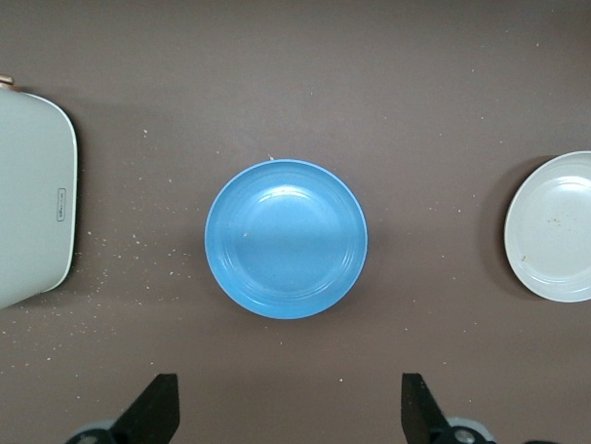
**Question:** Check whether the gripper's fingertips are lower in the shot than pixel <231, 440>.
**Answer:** no

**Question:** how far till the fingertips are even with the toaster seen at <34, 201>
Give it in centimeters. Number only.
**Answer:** 22

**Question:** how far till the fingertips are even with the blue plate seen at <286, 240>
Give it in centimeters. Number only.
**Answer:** 32

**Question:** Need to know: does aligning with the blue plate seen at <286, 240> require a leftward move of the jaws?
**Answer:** yes

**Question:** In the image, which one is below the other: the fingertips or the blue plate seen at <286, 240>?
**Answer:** the fingertips

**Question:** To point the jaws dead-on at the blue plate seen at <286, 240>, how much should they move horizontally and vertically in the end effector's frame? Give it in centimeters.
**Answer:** 3 left, 3 up

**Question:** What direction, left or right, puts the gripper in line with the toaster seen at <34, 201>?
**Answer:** left

